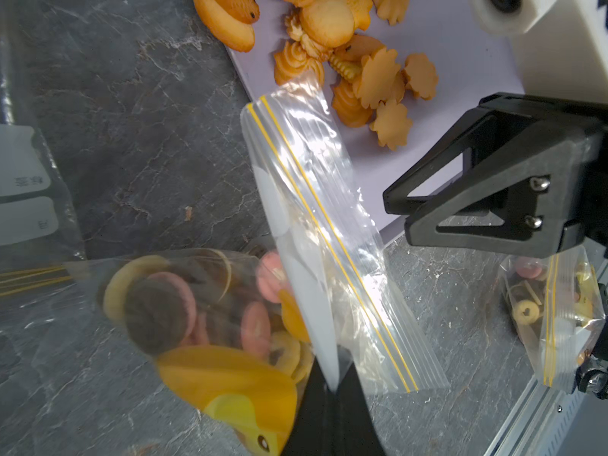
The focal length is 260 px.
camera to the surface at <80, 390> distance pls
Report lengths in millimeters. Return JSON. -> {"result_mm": 157}
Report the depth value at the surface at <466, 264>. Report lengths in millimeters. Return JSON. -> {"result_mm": 277}
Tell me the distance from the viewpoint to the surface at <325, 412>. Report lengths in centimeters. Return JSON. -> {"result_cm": 6.7}
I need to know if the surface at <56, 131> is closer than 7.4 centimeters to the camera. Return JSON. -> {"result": false}
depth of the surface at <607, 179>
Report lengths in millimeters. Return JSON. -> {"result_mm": 99}
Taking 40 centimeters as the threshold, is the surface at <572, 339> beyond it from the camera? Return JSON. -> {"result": false}
